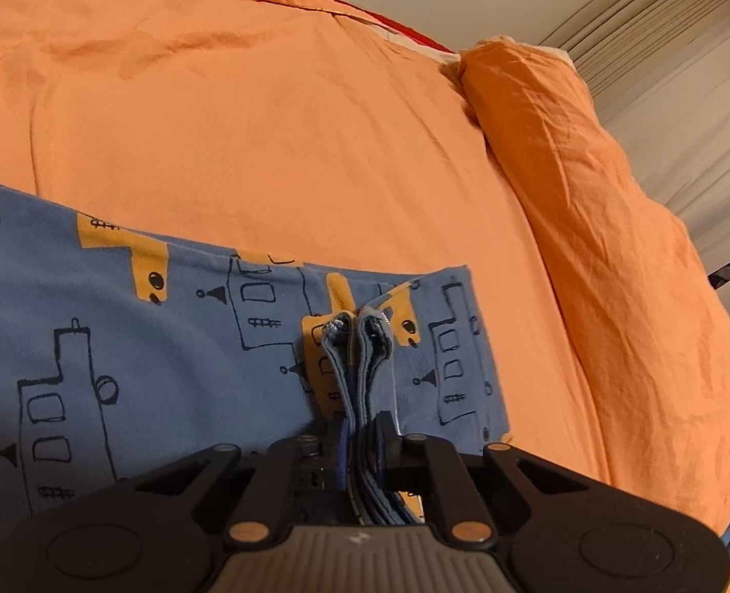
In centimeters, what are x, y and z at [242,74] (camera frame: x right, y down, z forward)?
(-9.8, -18.4, 26.0)

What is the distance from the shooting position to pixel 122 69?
18.8 cm

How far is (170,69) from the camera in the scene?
0.710ft

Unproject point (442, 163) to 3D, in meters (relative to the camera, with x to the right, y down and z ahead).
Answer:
(0.081, -0.142, 0.378)

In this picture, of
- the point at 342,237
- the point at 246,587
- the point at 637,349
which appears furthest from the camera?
the point at 637,349

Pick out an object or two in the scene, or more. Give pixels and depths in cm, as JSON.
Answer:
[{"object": "pillow", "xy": [587, 221], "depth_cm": 37.1}, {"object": "bedsheet", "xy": [265, 145], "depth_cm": 23.8}]

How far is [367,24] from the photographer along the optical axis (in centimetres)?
50.9

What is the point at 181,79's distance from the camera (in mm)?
219

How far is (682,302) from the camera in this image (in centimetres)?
37.5

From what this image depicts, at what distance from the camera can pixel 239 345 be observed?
166 mm

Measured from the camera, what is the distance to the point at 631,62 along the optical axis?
1416 mm

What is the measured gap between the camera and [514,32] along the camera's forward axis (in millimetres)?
1674

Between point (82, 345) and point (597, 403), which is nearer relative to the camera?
point (82, 345)

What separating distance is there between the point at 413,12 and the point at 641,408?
181.5 centimetres

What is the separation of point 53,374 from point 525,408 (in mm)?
313

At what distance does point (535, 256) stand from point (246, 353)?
0.346m

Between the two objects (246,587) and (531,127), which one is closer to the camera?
(246,587)

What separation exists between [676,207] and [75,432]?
7.243 ft
